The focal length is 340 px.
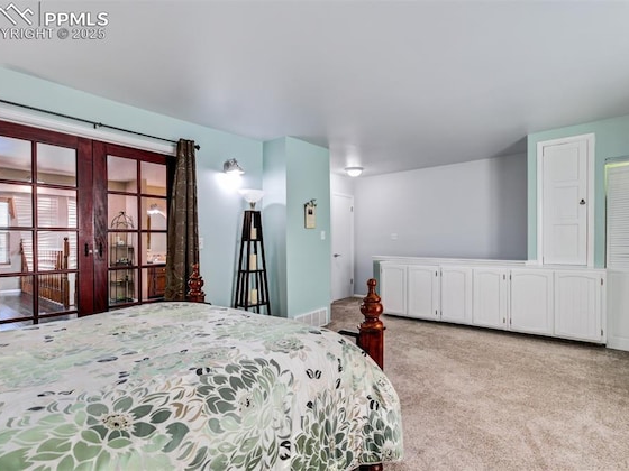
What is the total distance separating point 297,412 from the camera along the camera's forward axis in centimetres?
131

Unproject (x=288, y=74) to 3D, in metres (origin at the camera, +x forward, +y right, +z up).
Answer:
(2.53, -0.19, 1.21)

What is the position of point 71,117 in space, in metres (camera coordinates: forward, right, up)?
(2.82, -1.97, 0.96)

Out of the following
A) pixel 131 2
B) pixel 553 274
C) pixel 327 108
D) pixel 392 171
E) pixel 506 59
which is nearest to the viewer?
pixel 131 2

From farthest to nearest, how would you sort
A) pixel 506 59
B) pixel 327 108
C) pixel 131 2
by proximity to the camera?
1. pixel 327 108
2. pixel 506 59
3. pixel 131 2

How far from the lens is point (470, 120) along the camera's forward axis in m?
3.51

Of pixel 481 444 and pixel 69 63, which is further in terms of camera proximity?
pixel 69 63

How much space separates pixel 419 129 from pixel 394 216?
2.69 metres

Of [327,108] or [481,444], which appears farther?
[327,108]

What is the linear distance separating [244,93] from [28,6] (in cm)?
137

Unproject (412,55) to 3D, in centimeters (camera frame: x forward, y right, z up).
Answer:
(226, 67, 122)

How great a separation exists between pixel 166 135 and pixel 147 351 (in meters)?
2.65

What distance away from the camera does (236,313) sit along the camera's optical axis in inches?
81.3

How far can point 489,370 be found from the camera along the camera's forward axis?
9.85 feet

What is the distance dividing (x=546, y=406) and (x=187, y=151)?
3775mm

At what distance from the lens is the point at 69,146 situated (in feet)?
9.38

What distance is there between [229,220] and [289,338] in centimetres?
267

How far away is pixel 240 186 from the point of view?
4138 mm

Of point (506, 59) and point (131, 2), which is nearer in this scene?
point (131, 2)

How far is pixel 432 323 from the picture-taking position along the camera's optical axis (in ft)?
15.8

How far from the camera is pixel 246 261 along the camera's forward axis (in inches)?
160

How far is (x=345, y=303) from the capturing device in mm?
6116

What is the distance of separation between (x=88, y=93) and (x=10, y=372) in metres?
2.50
